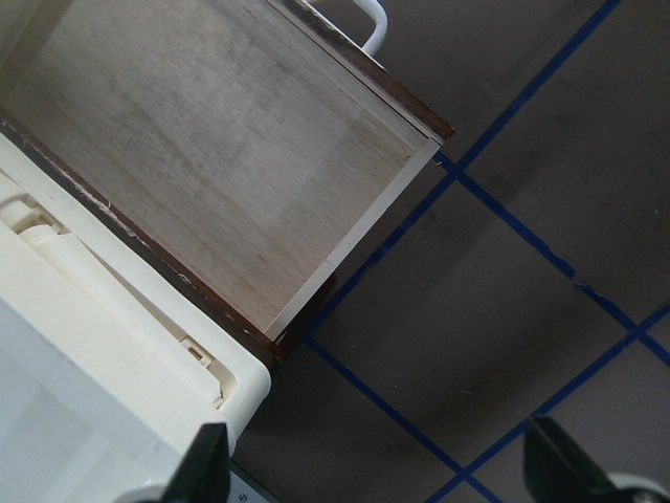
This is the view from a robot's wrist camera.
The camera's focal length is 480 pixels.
The spot at <550, 285>: more than 31 cm from the lens or not?
A) No
B) Yes
B
Need to know the nearer one: the spot at <335, 181> or the spot at <117, 221>.
A) the spot at <117, 221>
B) the spot at <335, 181>
A
How far off is the spot at <641, 431> from whoever took this picture?
A) 82.0 cm
B) 48.9 cm
B
